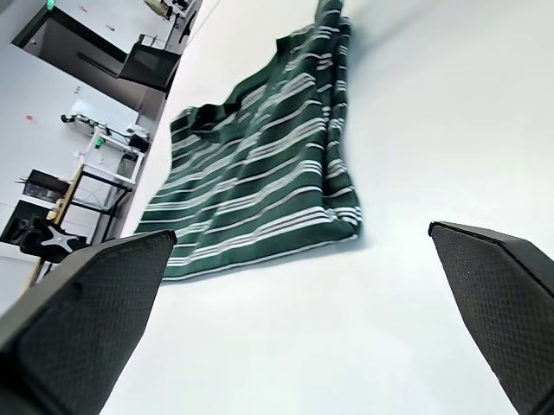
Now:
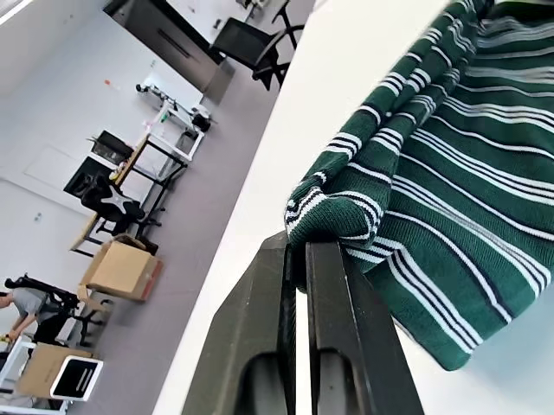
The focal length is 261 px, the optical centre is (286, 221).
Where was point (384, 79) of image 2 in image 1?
moved
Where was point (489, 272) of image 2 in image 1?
moved
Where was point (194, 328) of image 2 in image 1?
hidden
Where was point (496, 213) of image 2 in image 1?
moved
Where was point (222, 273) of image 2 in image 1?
hidden
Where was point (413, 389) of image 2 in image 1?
on the gripper
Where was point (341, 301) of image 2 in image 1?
on the gripper
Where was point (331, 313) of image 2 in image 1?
on the gripper
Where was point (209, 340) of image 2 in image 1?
on the gripper
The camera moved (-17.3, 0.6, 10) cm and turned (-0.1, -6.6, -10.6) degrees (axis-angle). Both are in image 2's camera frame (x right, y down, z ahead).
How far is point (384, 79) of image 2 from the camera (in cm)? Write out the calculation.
Match in image 1: it moved, so can't triangulate
Depth ~ 12.8 cm
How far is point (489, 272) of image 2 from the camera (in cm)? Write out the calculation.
Match in image 1: it moved, so can't triangulate
Depth ~ 10.2 cm
